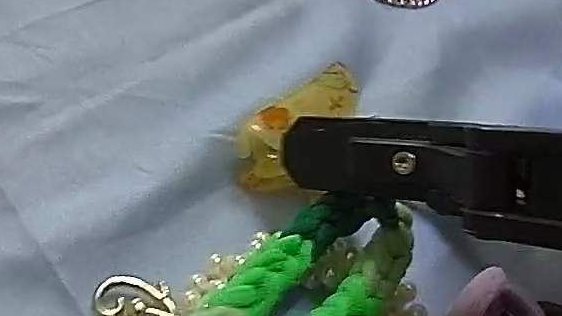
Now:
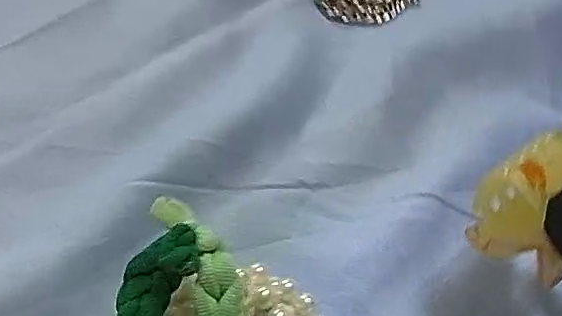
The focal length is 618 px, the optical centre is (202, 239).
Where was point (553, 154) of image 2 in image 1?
moved
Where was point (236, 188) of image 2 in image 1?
hidden
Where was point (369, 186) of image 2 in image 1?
hidden
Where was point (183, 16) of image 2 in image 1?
out of view
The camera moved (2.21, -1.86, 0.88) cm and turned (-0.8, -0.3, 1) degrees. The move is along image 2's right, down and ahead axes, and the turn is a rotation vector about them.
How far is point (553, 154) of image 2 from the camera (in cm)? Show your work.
Same point in image 1: it moved, so can't triangulate
Depth ≈ 13.8 cm
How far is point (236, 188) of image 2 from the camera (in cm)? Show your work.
Same point in image 1: hidden, so can't triangulate
Depth ≈ 17.8 cm
